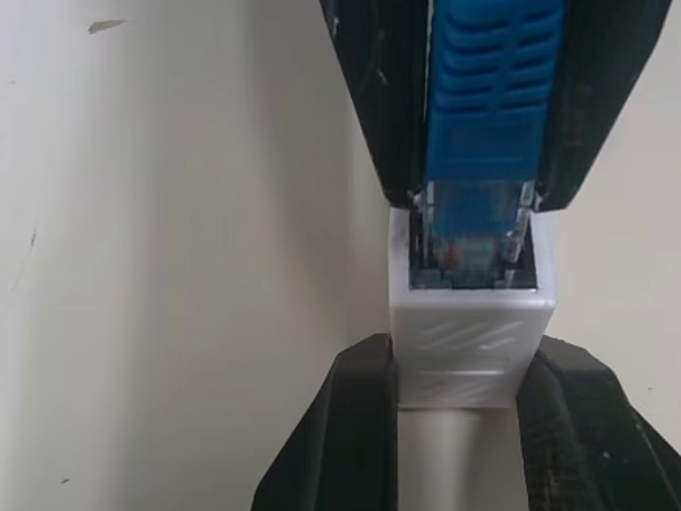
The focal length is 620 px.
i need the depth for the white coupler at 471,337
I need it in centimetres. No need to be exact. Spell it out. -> Eight centimetres.
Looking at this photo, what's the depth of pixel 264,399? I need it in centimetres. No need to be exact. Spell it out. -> Ten centimetres.
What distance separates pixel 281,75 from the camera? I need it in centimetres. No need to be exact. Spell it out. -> Thirteen centimetres.
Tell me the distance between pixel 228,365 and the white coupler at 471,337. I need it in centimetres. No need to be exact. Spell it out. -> Five centimetres.
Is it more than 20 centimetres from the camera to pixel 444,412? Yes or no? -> No.
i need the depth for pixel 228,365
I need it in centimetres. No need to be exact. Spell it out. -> Eleven centimetres.
